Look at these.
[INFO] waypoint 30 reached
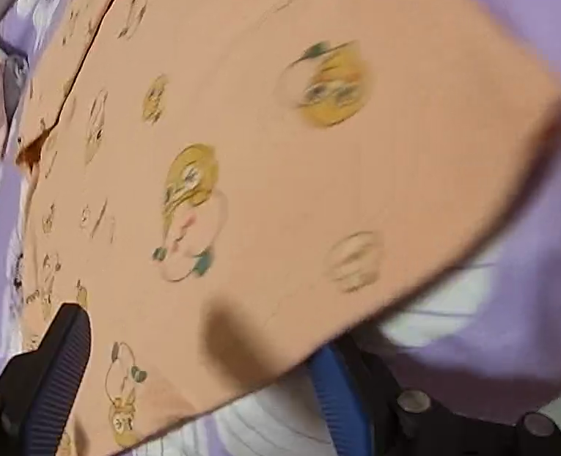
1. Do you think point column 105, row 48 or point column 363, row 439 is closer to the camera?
Point column 363, row 439.
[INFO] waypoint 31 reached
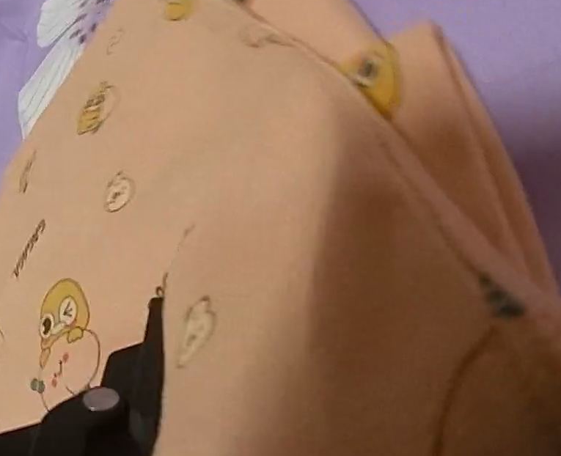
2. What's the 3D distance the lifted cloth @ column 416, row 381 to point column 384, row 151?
~4 centimetres.
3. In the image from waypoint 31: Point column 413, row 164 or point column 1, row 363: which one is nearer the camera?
Point column 413, row 164.
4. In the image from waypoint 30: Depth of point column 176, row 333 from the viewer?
~15 centimetres.
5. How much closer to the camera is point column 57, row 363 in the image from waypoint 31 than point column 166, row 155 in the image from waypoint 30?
4 centimetres.
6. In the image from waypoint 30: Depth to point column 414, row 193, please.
~9 centimetres.
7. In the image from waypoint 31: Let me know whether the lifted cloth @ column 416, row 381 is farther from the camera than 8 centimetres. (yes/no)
No.
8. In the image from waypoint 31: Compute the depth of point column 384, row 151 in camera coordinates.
~8 centimetres.
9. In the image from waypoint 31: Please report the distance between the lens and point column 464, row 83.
~8 centimetres.
